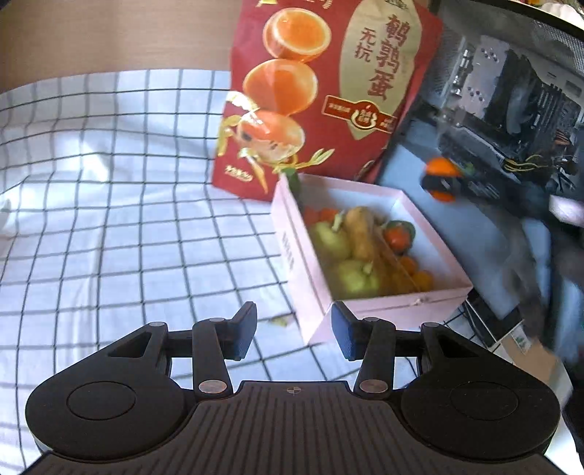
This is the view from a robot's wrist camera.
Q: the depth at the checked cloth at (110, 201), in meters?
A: It's roughly 0.296 m from the lens.
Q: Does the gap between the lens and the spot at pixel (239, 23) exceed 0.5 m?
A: No.
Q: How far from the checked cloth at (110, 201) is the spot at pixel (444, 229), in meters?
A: Close to 0.460 m.
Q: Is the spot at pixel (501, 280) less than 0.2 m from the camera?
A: No.
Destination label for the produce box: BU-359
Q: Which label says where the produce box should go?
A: The produce box should go to BU-359.
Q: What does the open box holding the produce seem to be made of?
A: Cardboard
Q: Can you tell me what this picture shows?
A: A gripper's black jaws reach over a table with a white and dark grid-patterned cover, where an open box of fruit and vegetables sits near another blurred gripper holding something orange.
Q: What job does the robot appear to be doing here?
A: Moving fruit and vegetables with a gripper
